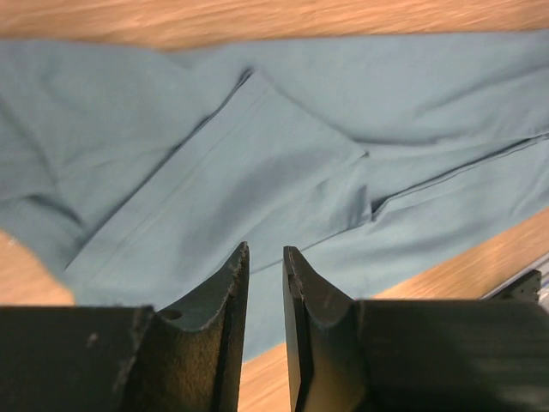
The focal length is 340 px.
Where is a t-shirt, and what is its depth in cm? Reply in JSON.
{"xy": [257, 172], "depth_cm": 26.3}
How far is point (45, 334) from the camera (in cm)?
3.2
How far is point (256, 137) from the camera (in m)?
0.255
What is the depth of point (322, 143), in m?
0.271
